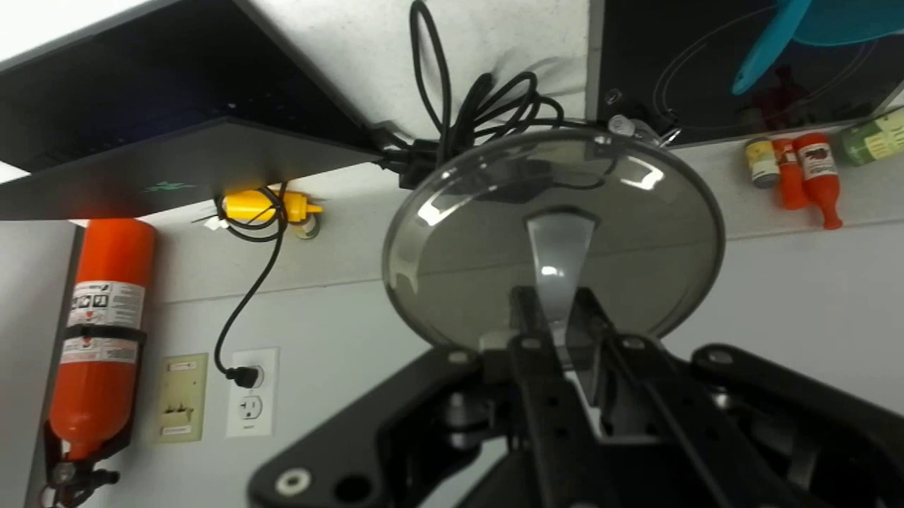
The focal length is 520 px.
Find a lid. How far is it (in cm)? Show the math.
Pixel: (456, 249)
Endpoints: (384, 248), (723, 225)
Span in the image = sqrt((723 - 384)^2 + (248 - 225)^2) = 340 px
Actual span ≈ 10.9 cm
Distance = focal length * actual span / span in the image = 520 * 10.9 / 340 = 16.7 cm
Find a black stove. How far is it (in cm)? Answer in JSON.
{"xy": [676, 43], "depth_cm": 43.0}
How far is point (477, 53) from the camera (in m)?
0.44
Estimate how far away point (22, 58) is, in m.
0.40
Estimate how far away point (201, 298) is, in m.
0.73
